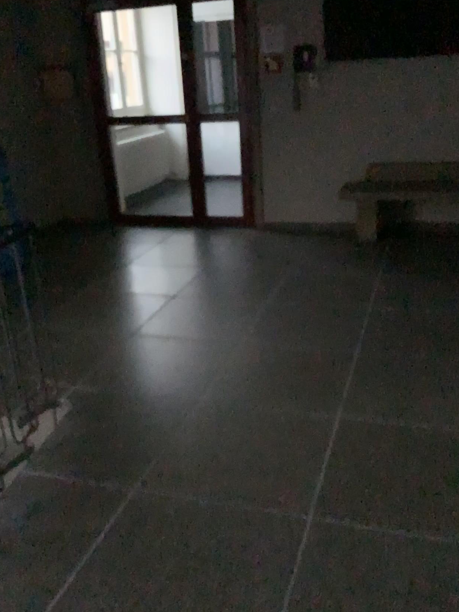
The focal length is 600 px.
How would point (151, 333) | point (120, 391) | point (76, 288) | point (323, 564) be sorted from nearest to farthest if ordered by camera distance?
1. point (323, 564)
2. point (120, 391)
3. point (151, 333)
4. point (76, 288)

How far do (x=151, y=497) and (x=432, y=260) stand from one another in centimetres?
314

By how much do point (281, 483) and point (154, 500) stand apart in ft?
1.59

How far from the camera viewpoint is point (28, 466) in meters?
2.49

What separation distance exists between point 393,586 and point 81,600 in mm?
944

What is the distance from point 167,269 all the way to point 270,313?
1251 mm

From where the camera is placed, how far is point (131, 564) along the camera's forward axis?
1946 millimetres

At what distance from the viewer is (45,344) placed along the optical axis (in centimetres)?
362

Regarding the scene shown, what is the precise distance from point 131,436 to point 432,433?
1291mm

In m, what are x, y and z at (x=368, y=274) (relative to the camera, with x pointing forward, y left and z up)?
(4.42, -1.02, 0.23)

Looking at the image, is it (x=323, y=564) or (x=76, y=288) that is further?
(x=76, y=288)

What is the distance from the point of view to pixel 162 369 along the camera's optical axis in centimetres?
322

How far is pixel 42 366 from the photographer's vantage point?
10.9 ft

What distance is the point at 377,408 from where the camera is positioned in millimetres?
2728

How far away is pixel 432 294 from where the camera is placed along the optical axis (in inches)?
158

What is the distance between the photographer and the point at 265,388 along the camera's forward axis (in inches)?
117

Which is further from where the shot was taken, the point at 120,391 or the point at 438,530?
the point at 120,391

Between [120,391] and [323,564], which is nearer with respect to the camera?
[323,564]

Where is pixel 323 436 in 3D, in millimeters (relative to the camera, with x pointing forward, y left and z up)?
(2549, -401, -554)

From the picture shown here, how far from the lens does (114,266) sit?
4.96 meters

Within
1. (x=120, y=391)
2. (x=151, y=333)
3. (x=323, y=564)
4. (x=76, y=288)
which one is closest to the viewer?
(x=323, y=564)

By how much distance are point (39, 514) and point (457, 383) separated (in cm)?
196

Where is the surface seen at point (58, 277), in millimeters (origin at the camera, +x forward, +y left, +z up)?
(4816, 1366, 229)
